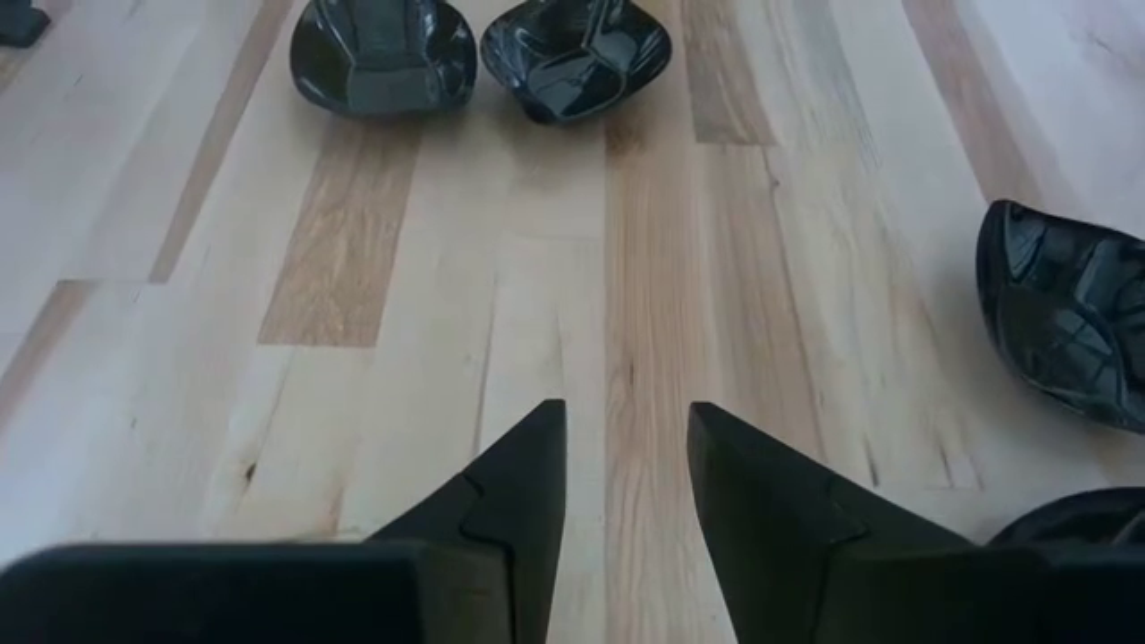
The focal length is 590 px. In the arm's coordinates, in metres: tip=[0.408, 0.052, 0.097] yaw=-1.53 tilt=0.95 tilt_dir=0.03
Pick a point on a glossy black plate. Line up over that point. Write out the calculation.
Glossy black plate: pixel (575, 52)
Going straight down, the gripper lands at: (599, 548)
Gap right in the picture ≈ -0.009 m
Gap up in the picture ≈ 0.212 m
Picture right, in the arm's axes = (cos(yaw), sin(yaw)) = (cos(-1.53), sin(-1.53)) = (0.041, -0.999)
Picture up, in the arm's axes = (-sin(yaw), cos(yaw)) = (0.999, 0.041)
Move = gap right * picture right + gap up * picture up = -0.009 * (0.041, -0.999) + 0.212 * (0.999, 0.041) = (0.211, 0.018) m
Goal = tip + move = (0.408, 0.052) + (0.211, 0.018) = (0.619, 0.070) m
Length of the move = sqrt(0.211^2 + 0.018^2) = 0.212 m
Lined up to begin with (within 0.02 m)? 0.212 >= 0.02, so no
